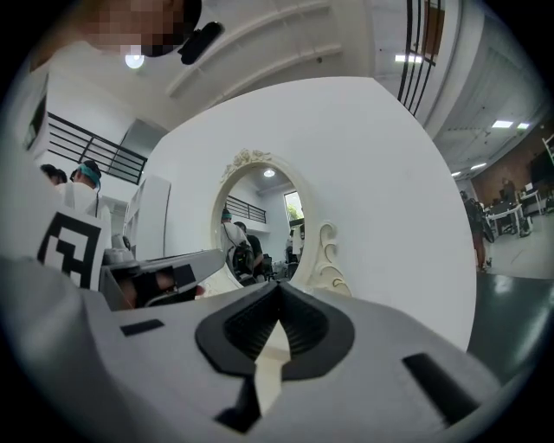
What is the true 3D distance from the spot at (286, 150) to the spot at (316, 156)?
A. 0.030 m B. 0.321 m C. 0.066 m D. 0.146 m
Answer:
D
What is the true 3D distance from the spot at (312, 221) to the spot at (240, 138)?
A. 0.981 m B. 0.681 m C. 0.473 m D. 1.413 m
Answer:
B
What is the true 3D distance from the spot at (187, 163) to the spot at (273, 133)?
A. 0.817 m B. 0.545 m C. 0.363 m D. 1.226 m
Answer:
A
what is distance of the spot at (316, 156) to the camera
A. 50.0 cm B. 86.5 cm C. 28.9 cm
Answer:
A
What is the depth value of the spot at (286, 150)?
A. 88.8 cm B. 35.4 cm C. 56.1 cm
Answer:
C
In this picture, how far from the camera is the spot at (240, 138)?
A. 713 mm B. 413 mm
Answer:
A
